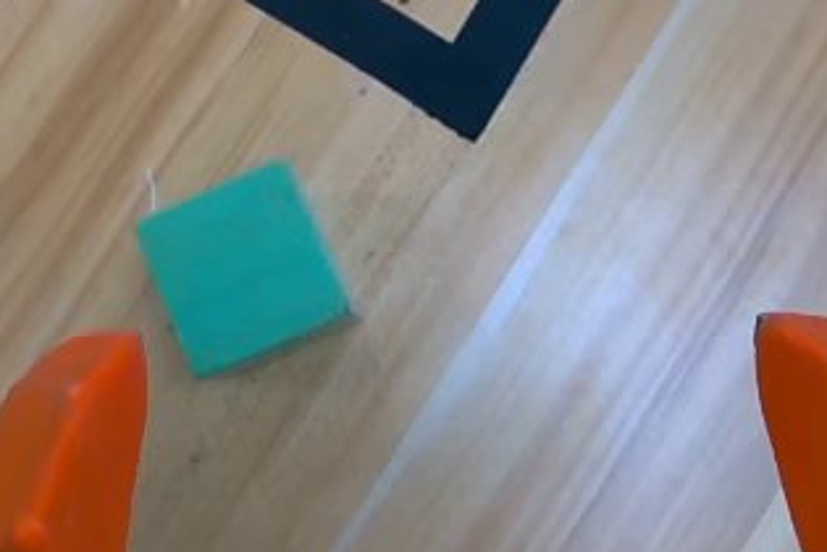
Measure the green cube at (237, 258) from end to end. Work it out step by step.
Actual size ≈ 4.1 cm
Edges: (209, 192), (277, 349)
Apparent size = √((277 − 209)² + (349 − 192)²) = 171 px
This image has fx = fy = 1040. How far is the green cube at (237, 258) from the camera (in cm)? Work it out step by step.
Distance = focal length × actual size ÷ apparent size = 1040 × 4.1 ÷ 171 = 24.9 cm
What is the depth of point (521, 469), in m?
0.28
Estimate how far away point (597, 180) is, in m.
0.28
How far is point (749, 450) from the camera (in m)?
0.28
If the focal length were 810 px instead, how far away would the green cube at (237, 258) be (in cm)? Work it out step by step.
Distance = focal length × actual size ÷ apparent size = 810 × 4.1 ÷ 171 = 19.4 cm
